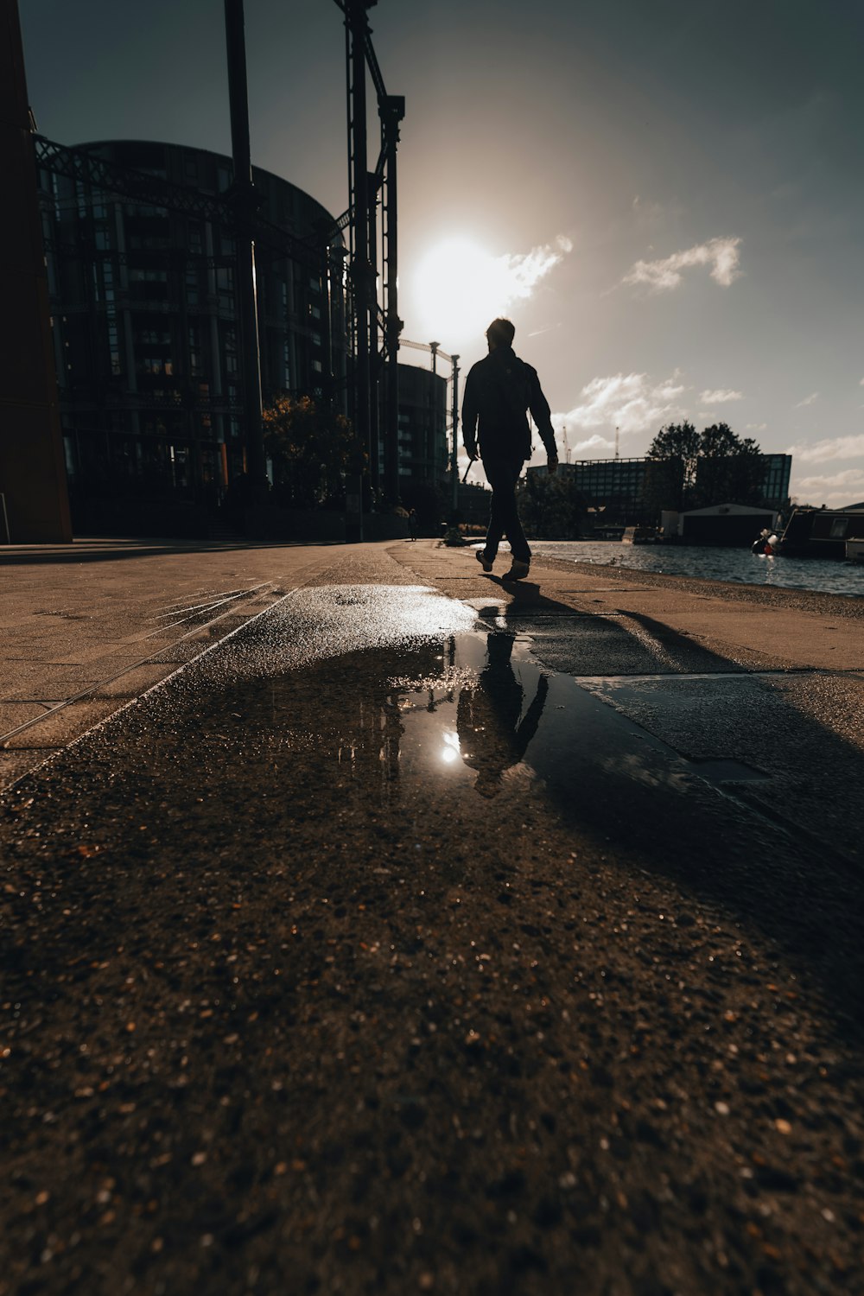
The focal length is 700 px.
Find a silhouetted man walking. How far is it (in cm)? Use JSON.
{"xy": [504, 438], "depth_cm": 491.0}
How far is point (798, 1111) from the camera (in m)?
2.220
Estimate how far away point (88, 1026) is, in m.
2.261
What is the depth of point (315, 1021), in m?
2.265
